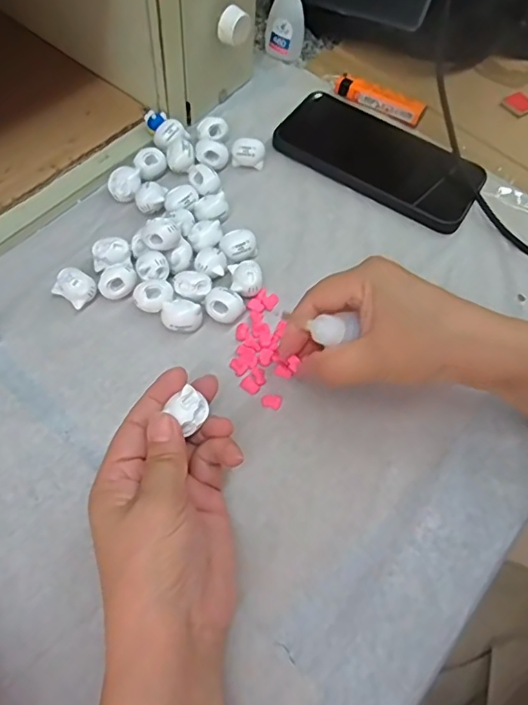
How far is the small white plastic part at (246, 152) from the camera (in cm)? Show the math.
Endpoints: (231, 154), (265, 154)
Real span ≈ 2.6 cm
Apparent span = 265 − 231 = 34 px
Focal length ≈ 520 px
Depth = focal length × real span / apparent span = 520 × 2.6 / 34 = 39.8 cm
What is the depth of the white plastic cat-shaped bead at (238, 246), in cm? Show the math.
Endpoints: (218, 246), (257, 246)
Real span ≈ 2.7 cm
Apparent span = 257 − 218 = 39 px
Depth = focal length × real span / apparent span = 520 × 2.7 / 39 = 36.0 cm
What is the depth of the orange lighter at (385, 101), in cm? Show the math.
Endpoints: (335, 80), (422, 117)
Real span ≈ 8.2 cm
Apparent span = √((422 − 335)² + (117 − 80)²) = 95 px
Depth = focal length × real span / apparent span = 520 × 8.2 / 95 = 44.9 cm
